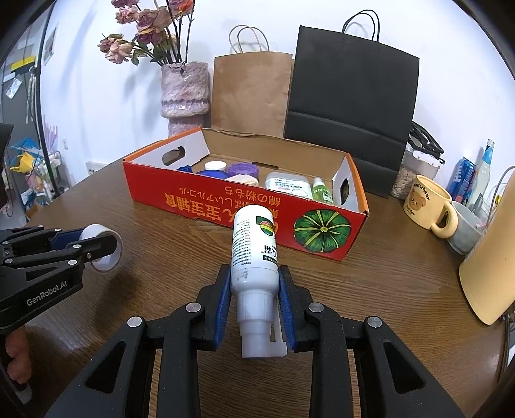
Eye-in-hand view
Which side edge of the image, right or left, would the yellow bear mug reach first if pushed sideways along the shortest route out?
=> Right.
If the camera were focused on the tape roll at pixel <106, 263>, would switching to the white bottle at pixel <254, 270> mean focusing farther away?
=> No.
If the yellow bear mug stays put and the tape roll is nudged so they touch, which way is the tape roll nudged, left or right, as the camera sees it?
=> Right.
To make 'the tape roll is ___ the camera than the white bottle at pixel <254, 270>' false, which would you put in the blank, closer to or farther from?
=> Closer to.
Reading the picture like a line of English text, which of the tape roll or the white bottle at pixel <254, 270> would you reach last?
=> The white bottle.
